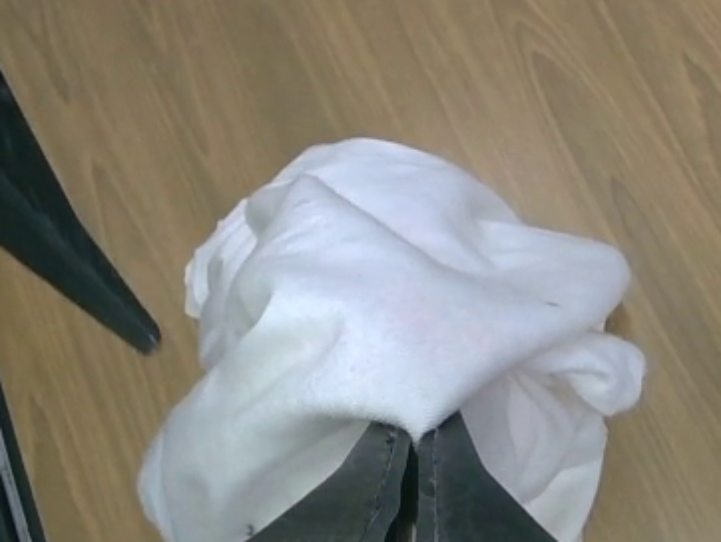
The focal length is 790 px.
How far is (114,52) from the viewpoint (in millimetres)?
564

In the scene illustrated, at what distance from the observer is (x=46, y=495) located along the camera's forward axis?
1.602ft

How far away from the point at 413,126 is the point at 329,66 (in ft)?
0.24

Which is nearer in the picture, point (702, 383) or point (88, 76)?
point (702, 383)

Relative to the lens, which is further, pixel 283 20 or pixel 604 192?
pixel 283 20

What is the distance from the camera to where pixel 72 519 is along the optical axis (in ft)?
1.57

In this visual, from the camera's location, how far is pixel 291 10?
534mm

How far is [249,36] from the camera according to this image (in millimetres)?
538

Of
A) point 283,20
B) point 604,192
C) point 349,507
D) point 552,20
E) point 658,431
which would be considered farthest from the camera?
point 283,20

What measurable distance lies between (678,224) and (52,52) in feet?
1.43

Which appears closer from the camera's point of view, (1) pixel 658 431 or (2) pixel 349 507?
(2) pixel 349 507

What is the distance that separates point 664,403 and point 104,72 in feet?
1.39

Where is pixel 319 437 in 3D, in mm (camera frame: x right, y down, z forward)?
(-8, 32, 150)

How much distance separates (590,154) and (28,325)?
366 millimetres

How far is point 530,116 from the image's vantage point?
0.47 meters

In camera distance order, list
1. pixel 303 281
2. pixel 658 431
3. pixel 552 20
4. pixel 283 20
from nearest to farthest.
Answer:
pixel 303 281 → pixel 658 431 → pixel 552 20 → pixel 283 20

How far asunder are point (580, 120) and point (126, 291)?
1.044 feet

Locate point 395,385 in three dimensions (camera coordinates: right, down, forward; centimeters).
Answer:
(0.6, 2.0, 13.5)

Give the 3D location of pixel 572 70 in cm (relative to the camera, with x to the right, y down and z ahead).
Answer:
(12.8, -12.1, 47.0)

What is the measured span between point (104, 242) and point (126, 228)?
0.056 feet

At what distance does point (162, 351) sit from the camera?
1.618ft

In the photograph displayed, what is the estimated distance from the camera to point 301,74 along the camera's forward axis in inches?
20.45

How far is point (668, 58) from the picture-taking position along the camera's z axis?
1.493 feet
